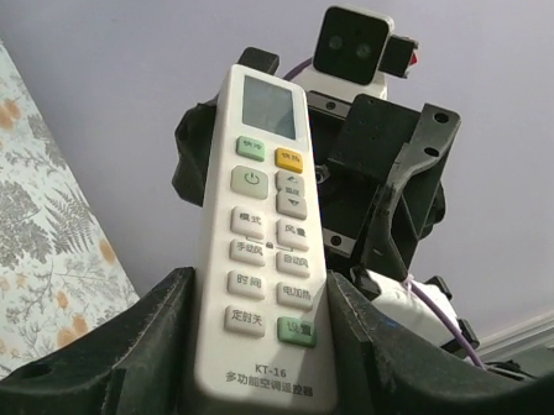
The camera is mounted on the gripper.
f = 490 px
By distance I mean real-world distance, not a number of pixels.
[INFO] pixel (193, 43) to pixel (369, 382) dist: 73.6 cm
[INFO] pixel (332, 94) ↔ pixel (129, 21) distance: 55.6 cm
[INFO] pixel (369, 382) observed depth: 8.8 cm
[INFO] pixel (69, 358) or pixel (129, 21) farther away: pixel (129, 21)
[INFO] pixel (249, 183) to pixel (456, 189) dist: 69.3 cm
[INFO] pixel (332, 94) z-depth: 30.5 cm
